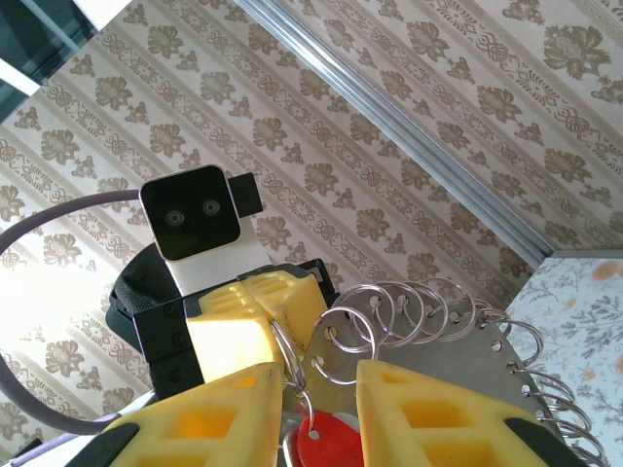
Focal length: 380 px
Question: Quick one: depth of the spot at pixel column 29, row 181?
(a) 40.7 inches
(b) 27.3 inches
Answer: b

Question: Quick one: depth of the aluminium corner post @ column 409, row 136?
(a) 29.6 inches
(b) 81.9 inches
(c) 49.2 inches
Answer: a

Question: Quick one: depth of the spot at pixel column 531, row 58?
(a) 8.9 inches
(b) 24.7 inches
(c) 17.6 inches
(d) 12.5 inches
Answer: c

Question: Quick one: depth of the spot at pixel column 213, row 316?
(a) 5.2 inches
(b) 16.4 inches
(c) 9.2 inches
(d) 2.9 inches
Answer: a

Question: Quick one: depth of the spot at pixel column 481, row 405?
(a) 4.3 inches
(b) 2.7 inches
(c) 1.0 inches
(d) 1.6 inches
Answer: b

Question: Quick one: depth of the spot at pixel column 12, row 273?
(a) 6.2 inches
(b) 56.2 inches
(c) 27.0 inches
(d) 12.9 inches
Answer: c

